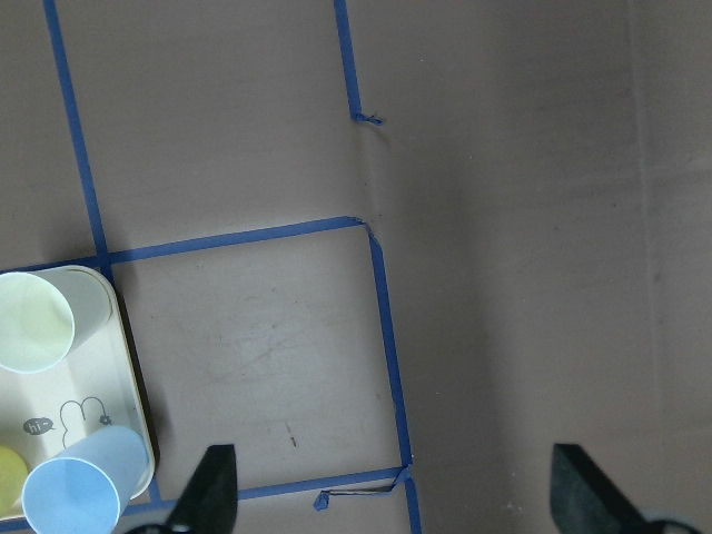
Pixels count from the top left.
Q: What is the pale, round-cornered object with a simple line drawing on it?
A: A tray
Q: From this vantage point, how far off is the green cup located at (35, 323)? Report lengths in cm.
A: Around 45.2 cm
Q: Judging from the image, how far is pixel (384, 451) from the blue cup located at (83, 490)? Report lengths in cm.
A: Around 26.9 cm
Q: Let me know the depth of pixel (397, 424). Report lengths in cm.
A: Around 47.7 cm
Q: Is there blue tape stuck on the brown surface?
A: Yes, strips of blue tape mark out lines on the surface.
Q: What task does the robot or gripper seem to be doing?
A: Possibly sorting or arranging cups
